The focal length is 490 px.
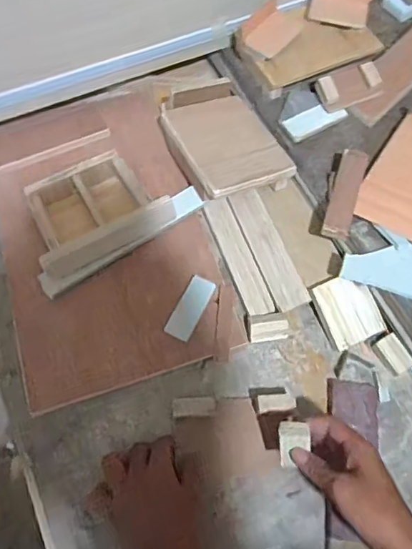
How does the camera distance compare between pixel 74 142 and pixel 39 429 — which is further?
pixel 74 142

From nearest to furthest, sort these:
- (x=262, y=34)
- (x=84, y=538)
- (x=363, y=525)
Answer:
(x=363, y=525) < (x=84, y=538) < (x=262, y=34)

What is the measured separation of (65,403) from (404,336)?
0.394 meters

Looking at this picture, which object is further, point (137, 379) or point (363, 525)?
point (137, 379)

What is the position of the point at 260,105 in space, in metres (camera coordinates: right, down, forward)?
(0.077, -0.239, 0.670)

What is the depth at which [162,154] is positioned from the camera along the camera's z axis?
2.220 ft

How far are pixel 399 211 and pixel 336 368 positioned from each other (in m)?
0.211

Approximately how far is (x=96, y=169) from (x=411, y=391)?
0.473 metres

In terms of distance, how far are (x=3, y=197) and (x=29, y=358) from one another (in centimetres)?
20.7

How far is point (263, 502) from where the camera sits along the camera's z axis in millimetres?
543

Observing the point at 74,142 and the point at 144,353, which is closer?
the point at 144,353

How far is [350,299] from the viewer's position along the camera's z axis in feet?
1.938

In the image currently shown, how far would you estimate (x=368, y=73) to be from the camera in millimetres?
639

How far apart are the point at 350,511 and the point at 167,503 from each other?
0.526 ft

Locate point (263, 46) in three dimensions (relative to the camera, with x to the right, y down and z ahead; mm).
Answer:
(78, -312, 640)

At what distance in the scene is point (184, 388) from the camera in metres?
0.576

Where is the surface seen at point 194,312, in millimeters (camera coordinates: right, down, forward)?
(-14, 45, 600)

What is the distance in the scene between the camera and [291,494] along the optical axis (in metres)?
0.543

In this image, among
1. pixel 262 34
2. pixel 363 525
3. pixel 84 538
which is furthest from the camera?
pixel 262 34

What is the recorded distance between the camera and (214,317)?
0.600m

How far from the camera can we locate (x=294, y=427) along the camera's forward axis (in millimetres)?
487

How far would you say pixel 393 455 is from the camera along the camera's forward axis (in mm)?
556

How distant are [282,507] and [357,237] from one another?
313mm
